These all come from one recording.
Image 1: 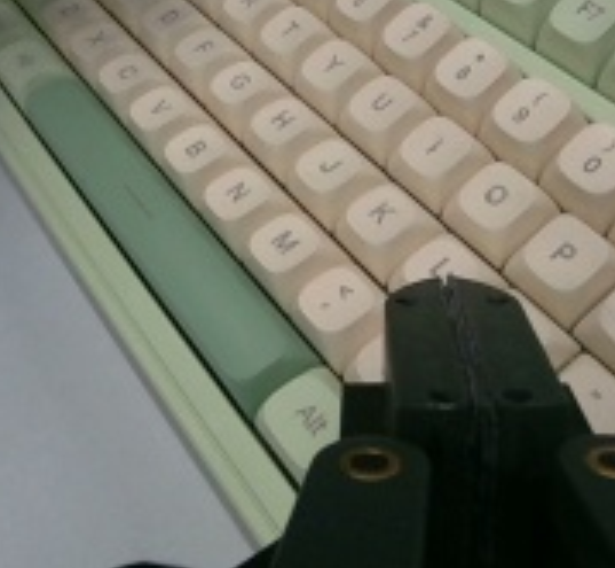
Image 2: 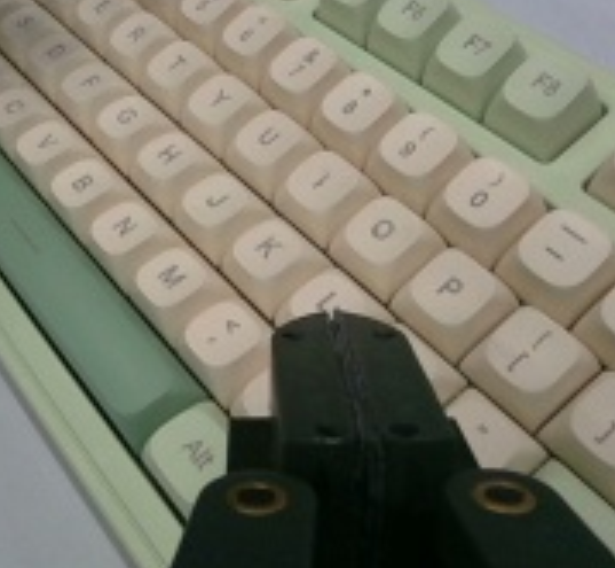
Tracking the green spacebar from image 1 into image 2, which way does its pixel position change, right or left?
left

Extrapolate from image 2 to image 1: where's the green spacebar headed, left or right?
right

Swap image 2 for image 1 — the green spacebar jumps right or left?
right

